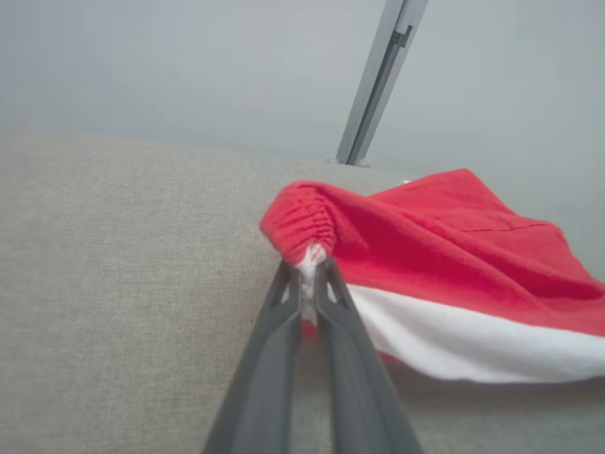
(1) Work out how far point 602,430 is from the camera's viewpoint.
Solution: That's 15.6 cm.
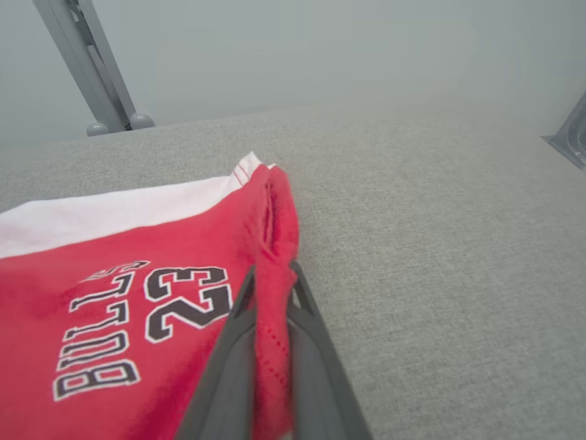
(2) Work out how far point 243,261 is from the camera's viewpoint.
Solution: That's 13.4 cm.
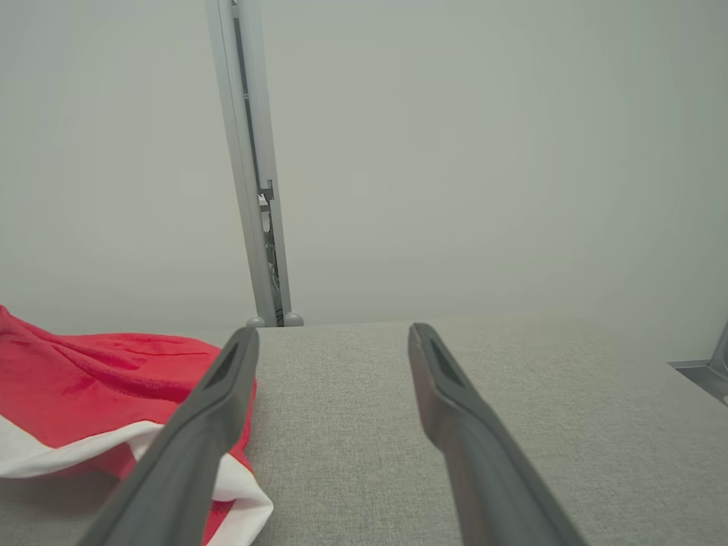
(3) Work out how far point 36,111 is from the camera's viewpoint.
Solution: That's 55.8 cm.
